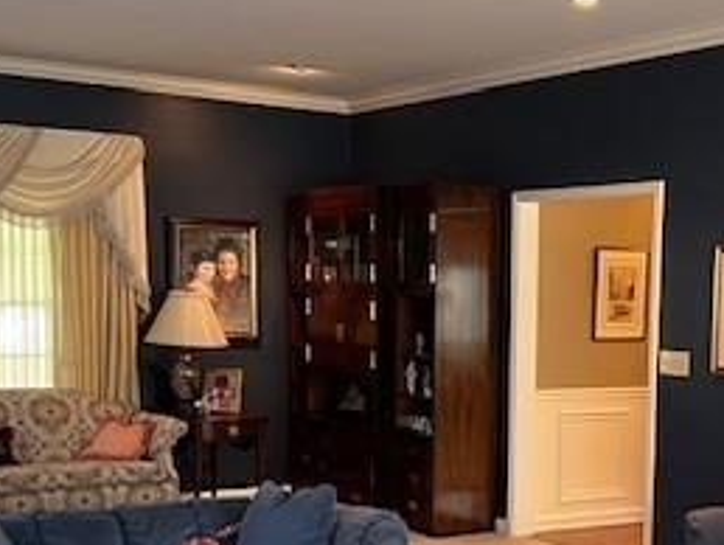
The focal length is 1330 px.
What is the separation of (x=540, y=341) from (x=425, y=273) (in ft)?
2.92

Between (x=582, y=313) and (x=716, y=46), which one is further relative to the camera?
(x=582, y=313)

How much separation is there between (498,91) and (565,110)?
662 mm

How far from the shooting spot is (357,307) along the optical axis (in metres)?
8.82

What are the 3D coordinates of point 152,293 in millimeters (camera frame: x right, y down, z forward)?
(-1382, 158, 9262)

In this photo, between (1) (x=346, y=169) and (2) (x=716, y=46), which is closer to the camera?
(2) (x=716, y=46)

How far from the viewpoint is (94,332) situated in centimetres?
887

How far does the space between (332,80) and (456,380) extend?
215 centimetres

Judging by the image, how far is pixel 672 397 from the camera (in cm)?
698

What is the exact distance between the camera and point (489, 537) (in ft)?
26.8

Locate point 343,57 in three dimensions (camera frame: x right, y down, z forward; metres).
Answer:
(-0.09, -1.23, 8.01)

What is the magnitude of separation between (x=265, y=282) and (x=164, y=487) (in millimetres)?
1979

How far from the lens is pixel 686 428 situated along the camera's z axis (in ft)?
22.6

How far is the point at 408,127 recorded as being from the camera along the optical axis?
926 centimetres

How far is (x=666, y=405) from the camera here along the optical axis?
7.03 m

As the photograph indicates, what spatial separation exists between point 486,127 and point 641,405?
2183 mm

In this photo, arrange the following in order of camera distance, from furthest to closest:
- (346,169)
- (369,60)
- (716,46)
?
(346,169) > (369,60) > (716,46)

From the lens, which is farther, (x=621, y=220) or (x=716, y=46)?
(x=621, y=220)

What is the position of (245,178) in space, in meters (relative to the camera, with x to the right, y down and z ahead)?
(-0.78, -0.63, 9.54)

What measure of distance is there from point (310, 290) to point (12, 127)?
213cm

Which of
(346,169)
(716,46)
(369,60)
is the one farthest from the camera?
(346,169)

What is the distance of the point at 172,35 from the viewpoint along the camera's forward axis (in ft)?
24.9

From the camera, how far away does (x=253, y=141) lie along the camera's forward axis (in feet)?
31.5
